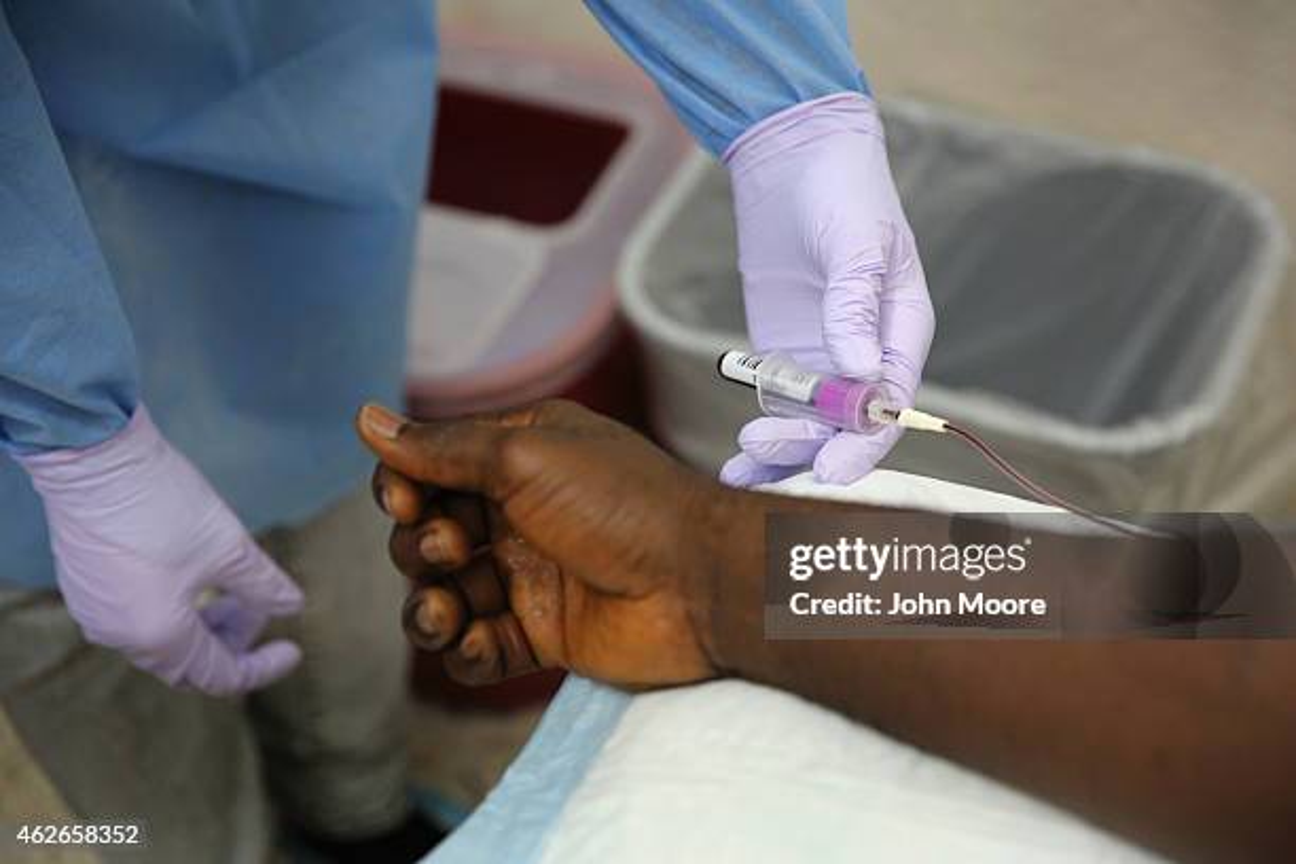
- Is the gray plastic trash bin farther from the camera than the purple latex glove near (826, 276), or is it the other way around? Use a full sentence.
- For the gray plastic trash bin versus the purple latex glove near (826, 276), the deeper object is the gray plastic trash bin.
